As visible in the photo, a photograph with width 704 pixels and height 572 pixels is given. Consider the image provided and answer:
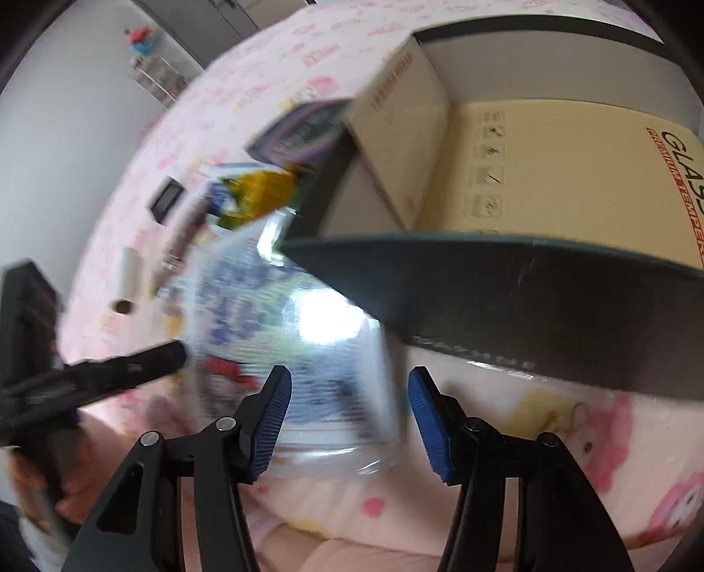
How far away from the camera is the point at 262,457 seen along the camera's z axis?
75 millimetres

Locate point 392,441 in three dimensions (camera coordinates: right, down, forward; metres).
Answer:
(0.026, 0.083, 0.144)

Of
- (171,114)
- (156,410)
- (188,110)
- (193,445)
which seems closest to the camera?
(193,445)

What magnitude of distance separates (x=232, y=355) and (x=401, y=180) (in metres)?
0.16

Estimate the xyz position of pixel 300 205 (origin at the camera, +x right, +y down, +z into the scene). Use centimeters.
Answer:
(-1.7, -3.4, 9.1)

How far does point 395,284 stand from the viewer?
0.275ft

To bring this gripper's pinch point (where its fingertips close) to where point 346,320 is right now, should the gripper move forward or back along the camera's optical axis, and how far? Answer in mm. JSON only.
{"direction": "forward", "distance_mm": 26}

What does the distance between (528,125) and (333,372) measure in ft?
0.80

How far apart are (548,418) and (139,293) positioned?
0.46m

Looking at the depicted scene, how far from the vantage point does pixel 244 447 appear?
70 millimetres

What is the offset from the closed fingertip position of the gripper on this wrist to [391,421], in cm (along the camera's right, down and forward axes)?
(2.4, 3.2, 1.3)

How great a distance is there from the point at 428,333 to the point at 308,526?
0.17m

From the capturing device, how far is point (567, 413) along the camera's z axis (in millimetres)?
106

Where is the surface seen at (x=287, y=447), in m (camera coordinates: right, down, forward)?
(-0.041, 0.099, 0.161)

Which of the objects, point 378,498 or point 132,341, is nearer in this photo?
point 378,498

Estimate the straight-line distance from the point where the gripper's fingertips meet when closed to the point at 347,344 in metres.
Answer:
0.03

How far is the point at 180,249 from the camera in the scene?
275 millimetres

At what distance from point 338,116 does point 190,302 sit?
0.709 ft

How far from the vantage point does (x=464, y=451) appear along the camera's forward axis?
0.212 feet

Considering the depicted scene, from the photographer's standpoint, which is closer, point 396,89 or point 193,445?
point 193,445

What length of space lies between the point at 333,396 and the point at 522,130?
245 millimetres

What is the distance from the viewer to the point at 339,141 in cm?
10.3

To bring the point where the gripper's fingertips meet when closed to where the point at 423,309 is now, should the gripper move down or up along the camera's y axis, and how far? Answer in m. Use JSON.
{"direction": "up", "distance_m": 0.033}

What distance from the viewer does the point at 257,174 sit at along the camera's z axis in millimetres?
215

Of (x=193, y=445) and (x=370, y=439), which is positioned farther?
(x=370, y=439)

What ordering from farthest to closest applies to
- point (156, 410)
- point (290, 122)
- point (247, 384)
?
point (290, 122) > point (156, 410) > point (247, 384)

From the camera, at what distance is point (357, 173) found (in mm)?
113
